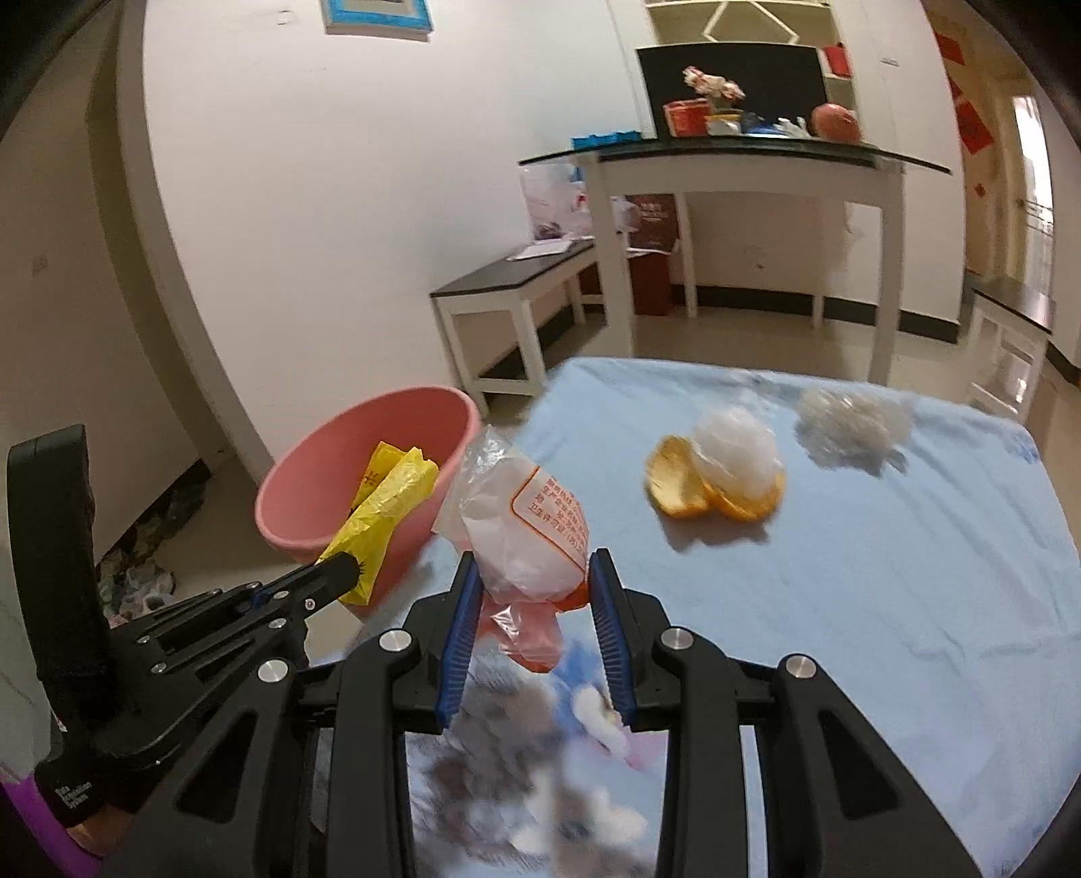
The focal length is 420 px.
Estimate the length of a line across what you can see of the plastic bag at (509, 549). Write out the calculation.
Actual span ≈ 5.4 cm
Edges: (446, 498), (577, 605)
Apparent span = √((577 − 446)² + (605 − 498)²) = 169 px
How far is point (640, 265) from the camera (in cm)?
171.4
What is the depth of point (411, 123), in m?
0.888
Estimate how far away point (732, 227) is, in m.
1.522
